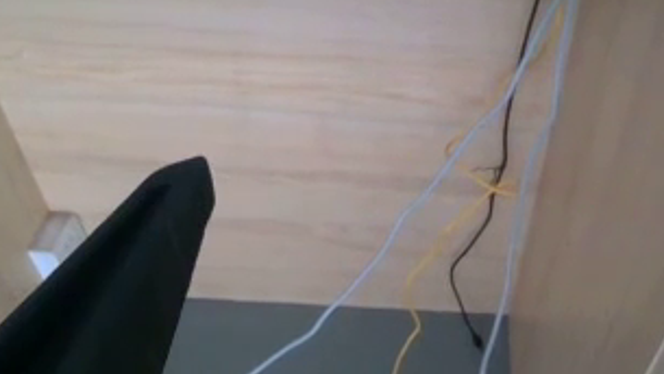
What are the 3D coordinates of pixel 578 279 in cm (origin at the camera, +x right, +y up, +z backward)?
(25.6, -9.7, -73.7)

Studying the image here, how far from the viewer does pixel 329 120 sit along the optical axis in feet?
3.264

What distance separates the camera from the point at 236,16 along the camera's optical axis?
0.909 metres

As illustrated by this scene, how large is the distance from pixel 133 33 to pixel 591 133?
562mm

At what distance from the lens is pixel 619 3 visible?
0.645 meters

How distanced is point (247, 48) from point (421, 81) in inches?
8.56

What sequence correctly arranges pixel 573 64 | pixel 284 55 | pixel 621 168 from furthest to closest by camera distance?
1. pixel 284 55
2. pixel 573 64
3. pixel 621 168

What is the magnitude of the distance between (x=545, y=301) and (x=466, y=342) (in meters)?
0.310

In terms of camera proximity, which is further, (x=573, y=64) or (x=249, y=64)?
(x=249, y=64)

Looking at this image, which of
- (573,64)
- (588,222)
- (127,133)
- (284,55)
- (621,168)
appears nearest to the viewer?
(621,168)

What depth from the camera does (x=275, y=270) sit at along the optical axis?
123.1 centimetres

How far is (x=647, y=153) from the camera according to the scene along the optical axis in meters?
0.548

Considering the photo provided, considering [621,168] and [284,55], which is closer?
[621,168]

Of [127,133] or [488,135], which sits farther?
[127,133]

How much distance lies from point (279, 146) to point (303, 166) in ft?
0.151

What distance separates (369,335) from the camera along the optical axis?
47.87 inches

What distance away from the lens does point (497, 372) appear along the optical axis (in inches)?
45.43

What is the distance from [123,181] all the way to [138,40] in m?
0.264

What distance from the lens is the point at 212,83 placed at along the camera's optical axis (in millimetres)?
984

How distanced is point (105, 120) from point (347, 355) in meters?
0.508

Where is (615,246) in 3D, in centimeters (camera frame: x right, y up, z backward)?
(24.7, -5.3, -61.5)

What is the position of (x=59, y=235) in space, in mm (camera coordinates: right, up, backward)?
(-392, -75, -1162)

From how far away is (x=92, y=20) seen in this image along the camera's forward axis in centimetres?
94.7
